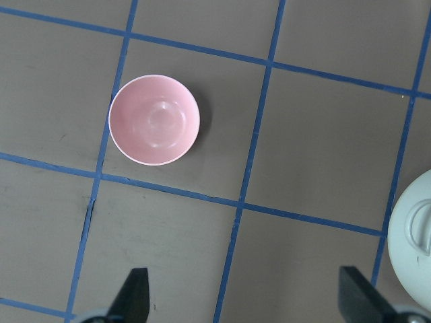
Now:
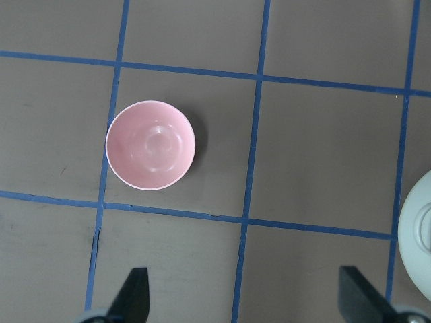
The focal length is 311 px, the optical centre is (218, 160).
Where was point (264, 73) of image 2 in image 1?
[274, 60]
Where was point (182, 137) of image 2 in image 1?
[187, 116]
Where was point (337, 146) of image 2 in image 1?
[338, 140]
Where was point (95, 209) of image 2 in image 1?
[91, 179]
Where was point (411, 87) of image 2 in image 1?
[418, 90]
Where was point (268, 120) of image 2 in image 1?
[274, 107]
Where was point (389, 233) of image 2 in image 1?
[380, 229]
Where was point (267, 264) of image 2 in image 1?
[258, 249]
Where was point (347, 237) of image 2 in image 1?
[339, 230]
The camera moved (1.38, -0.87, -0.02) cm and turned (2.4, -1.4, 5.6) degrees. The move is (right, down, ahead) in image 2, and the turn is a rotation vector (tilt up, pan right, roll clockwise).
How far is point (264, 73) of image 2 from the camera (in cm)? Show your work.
Match in image 1: (274, 60)
Lens distortion: small
Without the rotation = (274, 60) rotated by (-2.4, 1.4, -5.6) degrees = (272, 68)
Shift in x = 272 - 264 = 8 px, too small to triangulate
Estimated depth: about 51.9 cm
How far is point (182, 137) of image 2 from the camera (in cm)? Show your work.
Match in image 1: (187, 116)
Lens distortion: small
Without the rotation = (187, 116) rotated by (-2.4, 1.4, -5.6) degrees = (191, 132)
Shift in x = 191 - 182 = 9 px, too small to triangulate
Estimated depth: about 49.7 cm
